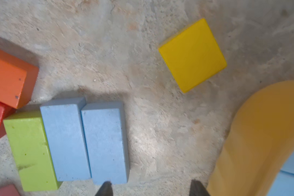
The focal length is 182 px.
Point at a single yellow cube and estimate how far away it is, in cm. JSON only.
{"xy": [193, 55], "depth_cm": 10.6}
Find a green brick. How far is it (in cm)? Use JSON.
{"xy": [30, 152], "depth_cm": 14.3}
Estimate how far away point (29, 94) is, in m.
0.14
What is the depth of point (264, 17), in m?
0.13
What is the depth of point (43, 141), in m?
0.14
